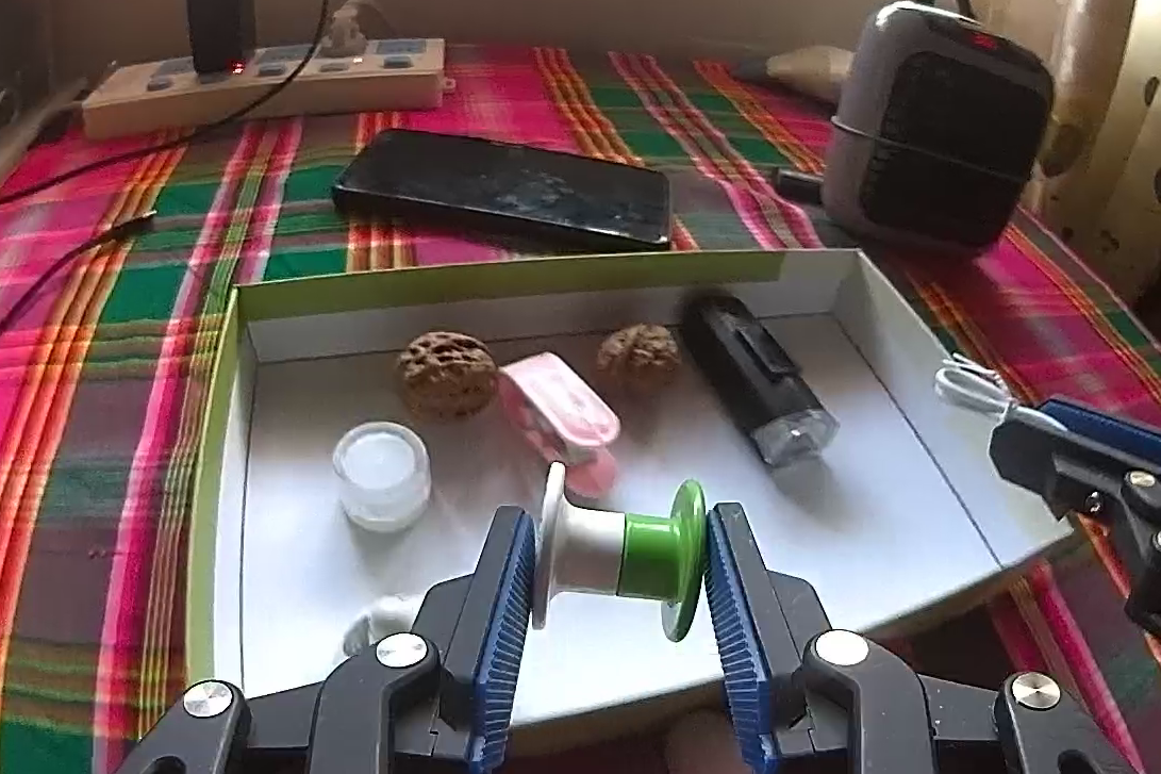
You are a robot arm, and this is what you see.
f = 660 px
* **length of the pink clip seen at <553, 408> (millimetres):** 46
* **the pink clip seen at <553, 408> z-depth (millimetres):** 187
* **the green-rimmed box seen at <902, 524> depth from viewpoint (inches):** 8.0
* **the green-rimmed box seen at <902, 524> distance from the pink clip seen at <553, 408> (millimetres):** 124
